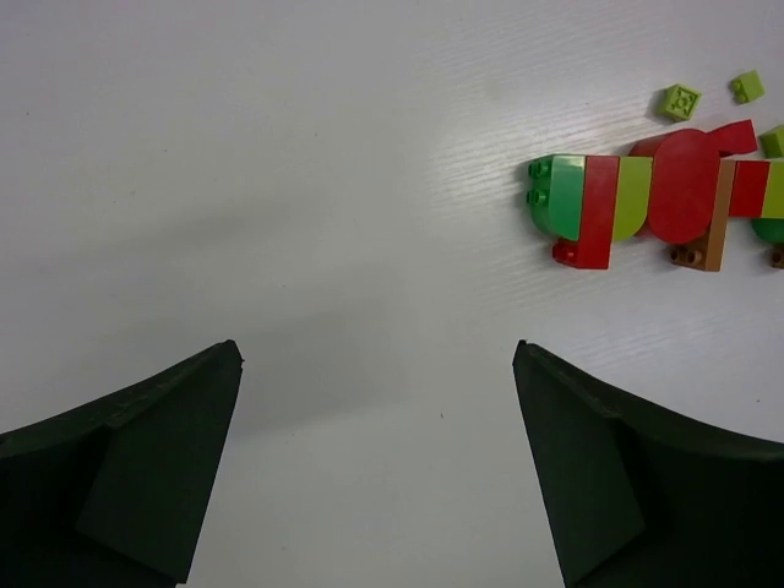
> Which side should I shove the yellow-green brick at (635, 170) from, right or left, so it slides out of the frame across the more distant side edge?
right
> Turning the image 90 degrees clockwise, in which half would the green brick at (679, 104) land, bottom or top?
bottom
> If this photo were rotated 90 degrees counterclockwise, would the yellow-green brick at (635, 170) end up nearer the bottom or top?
top
